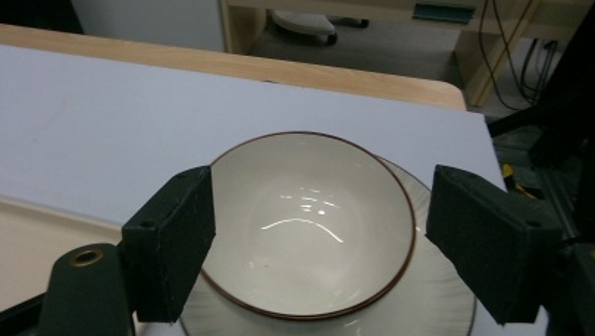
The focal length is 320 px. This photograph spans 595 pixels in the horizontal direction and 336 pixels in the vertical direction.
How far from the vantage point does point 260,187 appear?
0.203 metres

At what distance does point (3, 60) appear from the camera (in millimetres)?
399

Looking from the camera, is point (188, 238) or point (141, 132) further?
point (141, 132)

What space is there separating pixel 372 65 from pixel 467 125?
134.4 centimetres

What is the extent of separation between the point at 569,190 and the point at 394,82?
3.796 ft

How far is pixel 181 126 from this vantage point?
1.030 feet

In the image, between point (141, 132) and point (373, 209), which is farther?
point (141, 132)

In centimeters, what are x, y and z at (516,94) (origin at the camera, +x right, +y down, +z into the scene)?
(94.3, -31.7, 137.6)

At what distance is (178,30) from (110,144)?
4.277 ft

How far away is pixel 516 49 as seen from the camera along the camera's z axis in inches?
49.85

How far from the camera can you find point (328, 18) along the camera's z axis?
6.290ft

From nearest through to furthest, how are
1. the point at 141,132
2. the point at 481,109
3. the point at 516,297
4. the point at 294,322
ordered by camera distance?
the point at 516,297
the point at 294,322
the point at 141,132
the point at 481,109

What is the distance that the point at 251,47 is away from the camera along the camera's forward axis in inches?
66.40

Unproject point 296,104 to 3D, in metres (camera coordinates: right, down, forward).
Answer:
(-0.002, -0.068, 0.346)

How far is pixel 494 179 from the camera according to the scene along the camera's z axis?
10.89 inches

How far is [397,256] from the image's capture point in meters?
0.159

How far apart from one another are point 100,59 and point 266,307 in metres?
0.396
